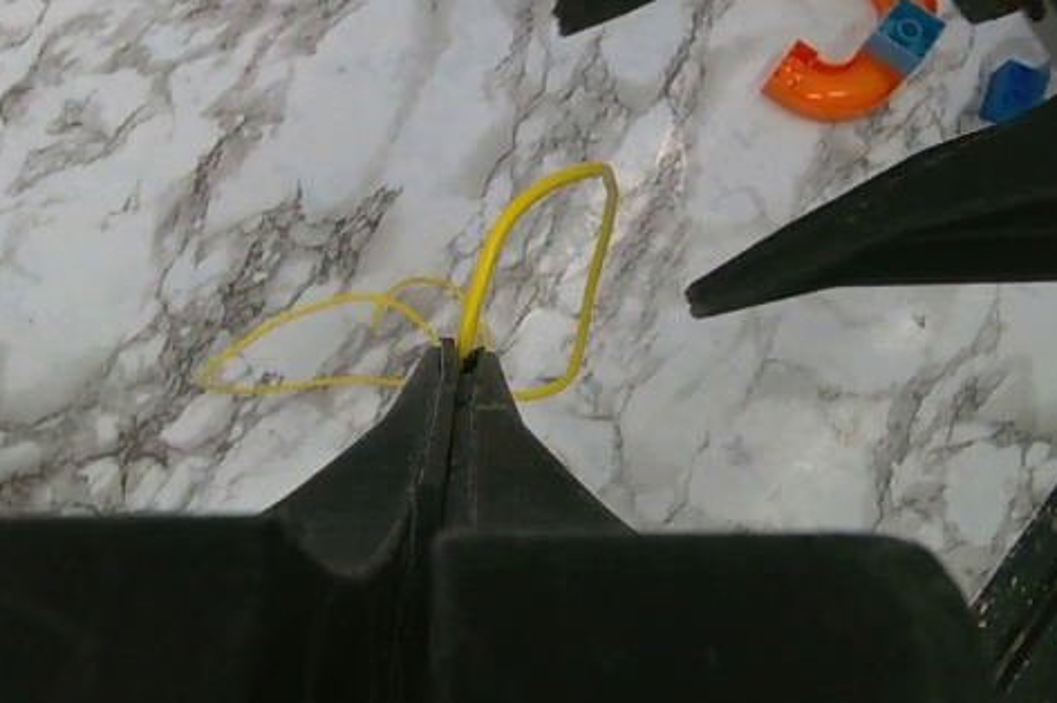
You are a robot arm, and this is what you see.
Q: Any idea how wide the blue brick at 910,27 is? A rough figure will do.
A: 32 mm
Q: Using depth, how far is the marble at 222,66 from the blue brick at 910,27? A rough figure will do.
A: 397 mm
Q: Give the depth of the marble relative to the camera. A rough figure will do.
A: 515 mm
